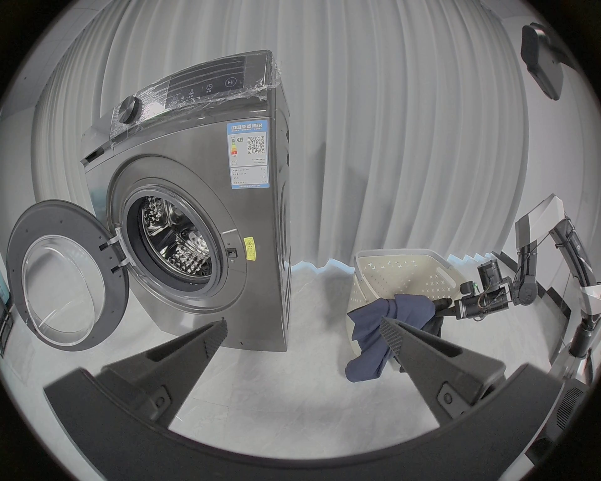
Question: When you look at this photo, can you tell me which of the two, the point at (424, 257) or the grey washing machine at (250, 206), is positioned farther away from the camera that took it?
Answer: Farther: the point at (424, 257)

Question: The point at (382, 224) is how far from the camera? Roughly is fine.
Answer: 89 centimeters.

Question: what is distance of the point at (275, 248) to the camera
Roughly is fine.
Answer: The point at (275, 248) sits about 32 centimeters away.

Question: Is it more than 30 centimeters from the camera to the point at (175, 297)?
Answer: yes

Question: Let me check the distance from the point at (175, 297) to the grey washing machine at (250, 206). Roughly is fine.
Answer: It comes to 41 centimeters.

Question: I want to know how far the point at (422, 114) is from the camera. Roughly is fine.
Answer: Roughly 59 centimeters.

